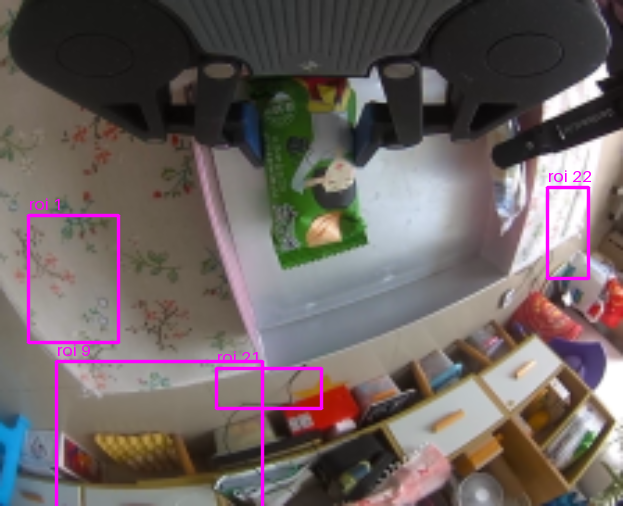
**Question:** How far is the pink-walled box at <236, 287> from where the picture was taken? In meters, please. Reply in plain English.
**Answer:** I'd estimate 0.166 meters.

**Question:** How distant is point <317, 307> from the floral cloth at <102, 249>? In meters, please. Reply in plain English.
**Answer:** My estimate is 0.172 meters.

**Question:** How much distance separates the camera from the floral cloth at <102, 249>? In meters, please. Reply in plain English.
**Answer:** Looks like 0.167 meters.

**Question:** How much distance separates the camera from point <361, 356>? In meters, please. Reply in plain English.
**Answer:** It's roughly 0.907 meters from the lens.

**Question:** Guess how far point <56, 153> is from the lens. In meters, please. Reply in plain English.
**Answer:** About 0.125 meters.

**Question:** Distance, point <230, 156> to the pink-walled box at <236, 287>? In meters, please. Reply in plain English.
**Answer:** About 0.075 meters apart.

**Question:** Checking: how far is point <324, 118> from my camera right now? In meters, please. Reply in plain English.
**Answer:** Roughly 0.116 meters from the viewpoint.

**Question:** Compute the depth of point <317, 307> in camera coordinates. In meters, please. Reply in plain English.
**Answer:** Around 0.254 meters.

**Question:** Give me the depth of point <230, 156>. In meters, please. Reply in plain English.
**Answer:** I'd say 0.167 meters.

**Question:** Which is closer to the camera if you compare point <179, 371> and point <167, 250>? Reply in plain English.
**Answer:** Looks like point <167, 250>.

